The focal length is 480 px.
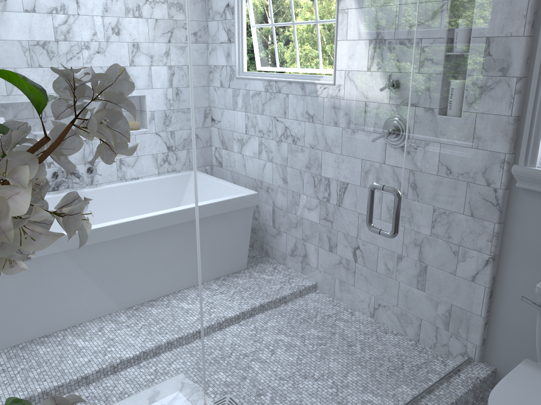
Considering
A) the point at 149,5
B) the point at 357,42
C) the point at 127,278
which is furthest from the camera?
the point at 149,5

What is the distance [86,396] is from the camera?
3178 mm

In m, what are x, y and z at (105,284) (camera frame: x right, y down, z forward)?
(-1.32, 0.66, 3.84)

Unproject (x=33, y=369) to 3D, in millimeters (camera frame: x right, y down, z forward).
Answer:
(-1688, 1191, 3402)

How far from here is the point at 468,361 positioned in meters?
2.40

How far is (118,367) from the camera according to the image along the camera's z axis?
330 centimetres

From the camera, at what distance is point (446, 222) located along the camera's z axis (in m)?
4.06

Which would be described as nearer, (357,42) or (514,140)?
(514,140)

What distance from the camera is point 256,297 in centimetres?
378

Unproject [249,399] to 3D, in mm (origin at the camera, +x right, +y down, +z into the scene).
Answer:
(-129, 1208, 2934)

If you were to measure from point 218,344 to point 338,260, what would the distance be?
124 cm

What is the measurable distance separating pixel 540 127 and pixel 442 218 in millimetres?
2145

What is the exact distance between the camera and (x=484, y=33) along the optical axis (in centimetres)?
450

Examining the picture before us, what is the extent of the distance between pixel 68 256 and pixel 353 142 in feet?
8.53

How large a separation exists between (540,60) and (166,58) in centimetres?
406

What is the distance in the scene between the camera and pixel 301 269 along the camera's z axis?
4.14 m

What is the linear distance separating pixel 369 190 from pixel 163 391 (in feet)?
8.15

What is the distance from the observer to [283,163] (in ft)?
14.9

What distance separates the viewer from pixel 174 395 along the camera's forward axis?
1045mm

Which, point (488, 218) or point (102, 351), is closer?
point (102, 351)

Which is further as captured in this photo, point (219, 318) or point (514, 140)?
point (219, 318)

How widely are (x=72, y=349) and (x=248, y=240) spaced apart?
1.64m

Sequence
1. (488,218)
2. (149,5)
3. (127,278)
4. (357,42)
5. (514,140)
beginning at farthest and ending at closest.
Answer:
(149,5) > (357,42) > (488,218) > (127,278) > (514,140)
